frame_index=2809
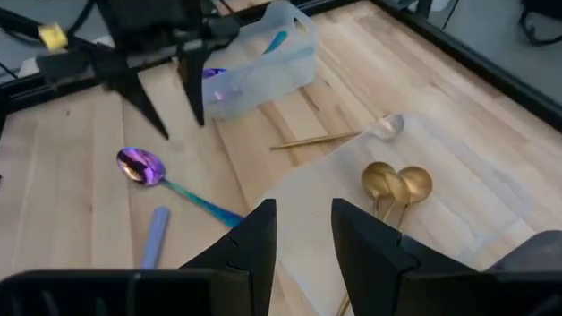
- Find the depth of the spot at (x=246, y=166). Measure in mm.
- about 378mm
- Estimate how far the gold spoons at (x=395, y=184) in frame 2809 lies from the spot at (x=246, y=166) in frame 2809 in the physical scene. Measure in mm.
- about 182mm
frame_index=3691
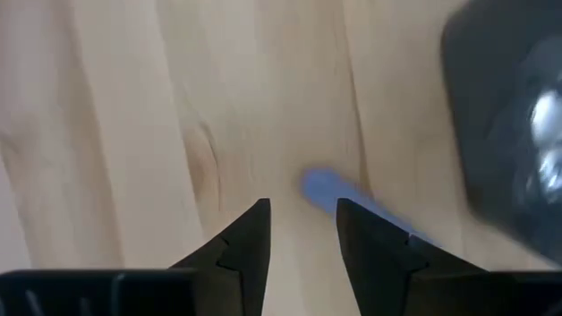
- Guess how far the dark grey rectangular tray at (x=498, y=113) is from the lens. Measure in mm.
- about 146mm
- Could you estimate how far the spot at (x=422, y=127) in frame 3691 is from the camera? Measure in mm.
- about 153mm
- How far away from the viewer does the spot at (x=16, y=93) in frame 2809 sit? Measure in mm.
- about 518mm
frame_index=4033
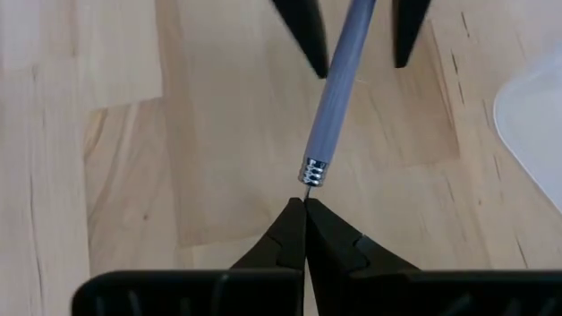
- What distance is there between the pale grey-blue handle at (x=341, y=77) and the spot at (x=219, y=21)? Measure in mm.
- about 93mm
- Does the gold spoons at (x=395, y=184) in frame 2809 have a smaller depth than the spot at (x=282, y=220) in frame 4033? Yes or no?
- no
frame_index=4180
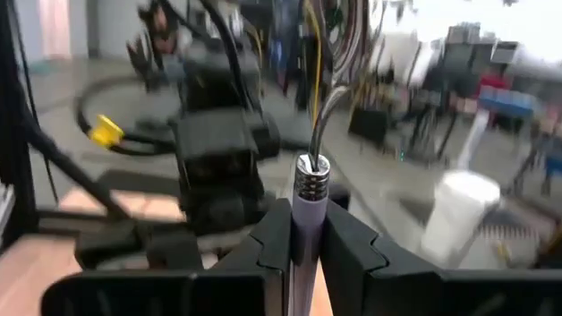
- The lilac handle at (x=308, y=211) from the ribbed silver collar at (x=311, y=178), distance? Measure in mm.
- about 11mm
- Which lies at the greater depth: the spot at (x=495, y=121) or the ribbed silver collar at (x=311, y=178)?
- the spot at (x=495, y=121)
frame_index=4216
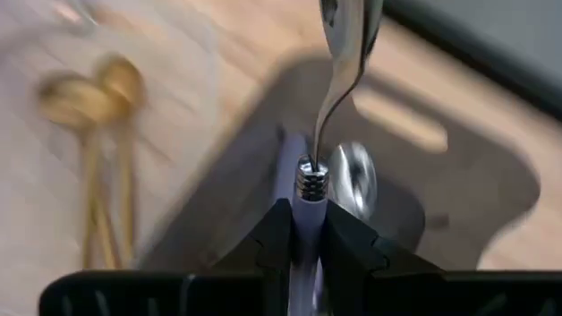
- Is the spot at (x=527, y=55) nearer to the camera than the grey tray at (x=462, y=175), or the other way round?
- the grey tray at (x=462, y=175)
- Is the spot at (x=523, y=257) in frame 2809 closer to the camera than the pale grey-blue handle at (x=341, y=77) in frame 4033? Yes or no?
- no
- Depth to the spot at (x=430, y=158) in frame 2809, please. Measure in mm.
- about 356mm
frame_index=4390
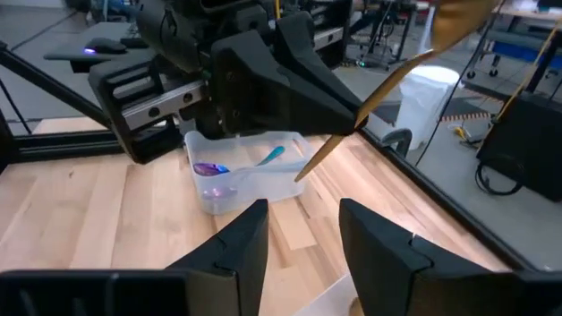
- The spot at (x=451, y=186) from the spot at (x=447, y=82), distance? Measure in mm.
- about 729mm
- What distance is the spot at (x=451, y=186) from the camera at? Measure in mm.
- about 1998mm
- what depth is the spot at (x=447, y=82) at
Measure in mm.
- about 2036mm
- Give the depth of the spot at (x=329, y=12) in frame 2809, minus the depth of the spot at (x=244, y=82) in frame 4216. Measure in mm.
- 345mm
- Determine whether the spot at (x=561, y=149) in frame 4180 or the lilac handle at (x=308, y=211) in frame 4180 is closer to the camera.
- the lilac handle at (x=308, y=211) in frame 4180
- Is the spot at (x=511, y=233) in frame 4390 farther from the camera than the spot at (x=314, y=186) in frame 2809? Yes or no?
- yes
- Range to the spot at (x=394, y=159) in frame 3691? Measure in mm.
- about 153mm
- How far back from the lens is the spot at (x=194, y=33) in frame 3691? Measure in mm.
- about 146mm
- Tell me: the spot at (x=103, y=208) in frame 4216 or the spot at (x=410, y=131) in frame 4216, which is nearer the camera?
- the spot at (x=103, y=208) in frame 4216
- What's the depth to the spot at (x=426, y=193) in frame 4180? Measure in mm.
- about 3242mm
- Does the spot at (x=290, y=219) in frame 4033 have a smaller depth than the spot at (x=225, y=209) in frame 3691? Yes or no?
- yes
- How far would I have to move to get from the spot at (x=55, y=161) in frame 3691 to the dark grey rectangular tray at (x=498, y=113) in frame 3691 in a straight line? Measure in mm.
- about 226mm
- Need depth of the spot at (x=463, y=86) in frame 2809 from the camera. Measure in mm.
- about 426mm
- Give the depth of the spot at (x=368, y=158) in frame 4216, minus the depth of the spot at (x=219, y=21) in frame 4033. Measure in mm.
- 68mm
